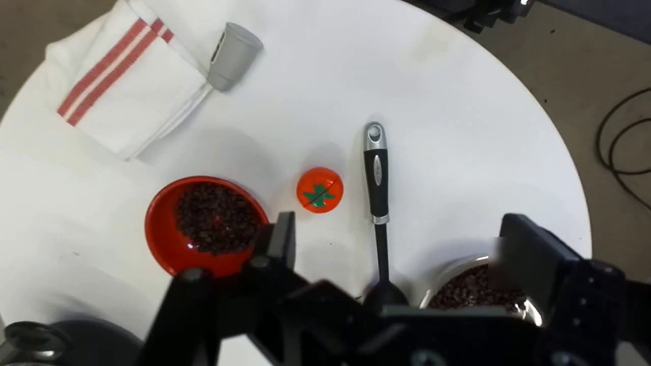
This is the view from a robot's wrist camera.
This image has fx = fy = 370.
Hit the striped towel at (139, 87) from its left side, as seen in the image: would it move toward the picture's middle?
Yes
After spinning the image half a turn, is the striped towel at (139, 87) on the left-hand side?
No
